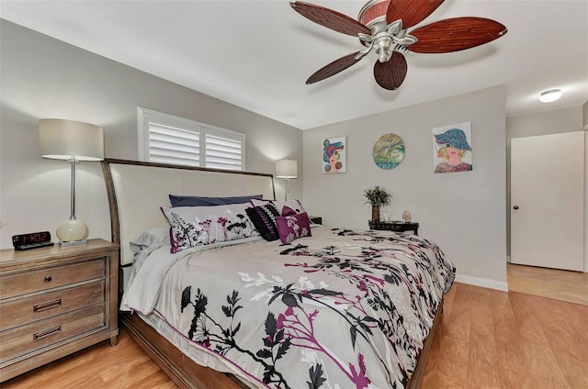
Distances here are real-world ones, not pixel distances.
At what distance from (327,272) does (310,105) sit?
284 cm

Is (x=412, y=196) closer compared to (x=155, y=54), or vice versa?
(x=155, y=54)

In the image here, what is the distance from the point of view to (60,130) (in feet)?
5.85

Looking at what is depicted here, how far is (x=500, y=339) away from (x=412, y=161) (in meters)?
2.31

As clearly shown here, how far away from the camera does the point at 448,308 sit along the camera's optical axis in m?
2.52

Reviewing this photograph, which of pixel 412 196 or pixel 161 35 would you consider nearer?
pixel 161 35

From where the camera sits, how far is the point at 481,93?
304 cm

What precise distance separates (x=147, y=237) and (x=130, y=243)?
202 mm

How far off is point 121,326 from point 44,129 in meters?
1.66

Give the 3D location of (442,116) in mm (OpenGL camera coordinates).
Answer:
(2022, 1070, -3328)

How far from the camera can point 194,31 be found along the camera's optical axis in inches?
76.5

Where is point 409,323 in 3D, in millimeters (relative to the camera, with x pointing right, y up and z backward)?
(560, -627, -1187)

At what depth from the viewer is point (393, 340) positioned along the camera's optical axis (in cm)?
100

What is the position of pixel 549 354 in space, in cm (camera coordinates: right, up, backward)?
(186, -116, -177)

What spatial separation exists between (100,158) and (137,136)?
614 mm

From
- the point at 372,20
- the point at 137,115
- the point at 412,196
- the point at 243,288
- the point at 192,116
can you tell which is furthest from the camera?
the point at 412,196

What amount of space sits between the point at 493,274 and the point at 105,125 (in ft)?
15.1

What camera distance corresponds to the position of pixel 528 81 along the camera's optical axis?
9.29 feet

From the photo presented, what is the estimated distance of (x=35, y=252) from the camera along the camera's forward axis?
164cm

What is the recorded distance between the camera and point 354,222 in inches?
163

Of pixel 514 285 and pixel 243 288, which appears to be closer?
pixel 243 288

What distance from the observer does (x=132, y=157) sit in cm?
246

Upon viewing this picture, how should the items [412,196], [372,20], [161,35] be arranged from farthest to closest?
[412,196], [161,35], [372,20]
